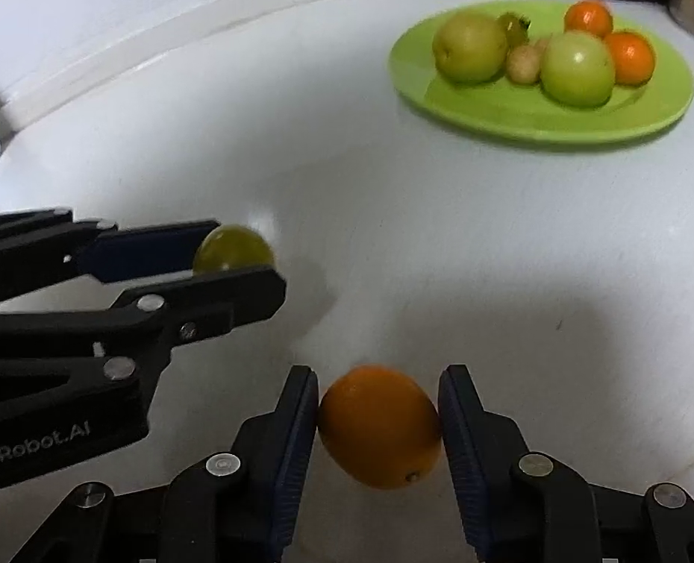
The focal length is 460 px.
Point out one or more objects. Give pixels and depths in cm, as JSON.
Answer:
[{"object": "orange", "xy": [379, 426], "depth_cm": 10.9}]

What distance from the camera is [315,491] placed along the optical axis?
5.99 inches

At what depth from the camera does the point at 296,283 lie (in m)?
0.21

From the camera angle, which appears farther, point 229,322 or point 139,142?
point 139,142

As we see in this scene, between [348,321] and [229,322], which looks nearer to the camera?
[229,322]

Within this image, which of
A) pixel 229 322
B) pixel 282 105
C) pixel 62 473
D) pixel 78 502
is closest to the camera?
pixel 78 502

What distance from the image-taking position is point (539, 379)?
0.16 m

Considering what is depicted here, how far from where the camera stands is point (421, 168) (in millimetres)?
244

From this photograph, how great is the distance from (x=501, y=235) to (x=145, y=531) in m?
0.18

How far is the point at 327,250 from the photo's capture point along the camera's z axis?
0.22 metres

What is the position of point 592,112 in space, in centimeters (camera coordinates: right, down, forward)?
(14.7, -10.1, 23.6)

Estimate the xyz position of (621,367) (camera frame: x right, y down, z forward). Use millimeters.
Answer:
(104, 34, 151)

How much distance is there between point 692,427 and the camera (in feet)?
0.42

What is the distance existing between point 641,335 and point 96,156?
413 millimetres

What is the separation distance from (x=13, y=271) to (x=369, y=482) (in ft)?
0.43

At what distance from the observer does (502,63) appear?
261 mm

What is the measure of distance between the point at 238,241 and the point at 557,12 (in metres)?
0.35

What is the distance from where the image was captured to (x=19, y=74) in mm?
450
